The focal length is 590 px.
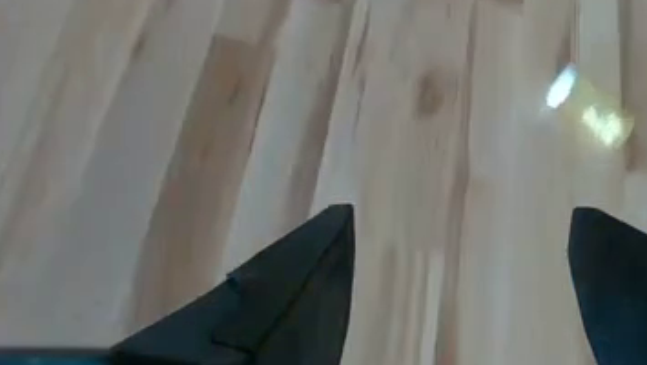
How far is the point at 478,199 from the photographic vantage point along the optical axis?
15.20 inches

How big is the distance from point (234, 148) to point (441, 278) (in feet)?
0.496

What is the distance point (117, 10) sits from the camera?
396mm

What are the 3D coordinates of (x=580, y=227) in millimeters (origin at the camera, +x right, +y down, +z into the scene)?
(44, 8, 97)

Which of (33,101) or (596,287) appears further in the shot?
(33,101)

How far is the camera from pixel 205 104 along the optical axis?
1.256 ft

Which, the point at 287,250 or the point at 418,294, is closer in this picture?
the point at 287,250

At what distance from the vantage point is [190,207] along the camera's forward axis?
361 millimetres

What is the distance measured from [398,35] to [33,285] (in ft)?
0.884

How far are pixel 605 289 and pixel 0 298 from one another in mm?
324

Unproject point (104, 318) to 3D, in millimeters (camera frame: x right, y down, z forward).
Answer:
(-112, 70, 337)

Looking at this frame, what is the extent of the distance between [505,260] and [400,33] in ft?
0.578

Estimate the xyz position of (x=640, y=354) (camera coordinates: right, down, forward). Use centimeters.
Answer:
(4.3, 2.4, 7.6)

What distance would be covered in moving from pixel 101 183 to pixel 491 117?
0.252 m

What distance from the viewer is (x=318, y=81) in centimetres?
39.9

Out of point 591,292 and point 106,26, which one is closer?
point 591,292

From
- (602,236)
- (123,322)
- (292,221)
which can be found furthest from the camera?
(292,221)

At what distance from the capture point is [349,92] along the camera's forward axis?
39.9 centimetres

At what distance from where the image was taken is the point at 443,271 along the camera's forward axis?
14.48 inches

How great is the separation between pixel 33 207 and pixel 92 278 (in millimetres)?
51

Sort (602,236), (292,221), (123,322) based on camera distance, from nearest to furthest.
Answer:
(602,236) < (123,322) < (292,221)

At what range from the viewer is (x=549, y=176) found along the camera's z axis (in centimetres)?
39.9

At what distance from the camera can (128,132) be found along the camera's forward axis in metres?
0.371
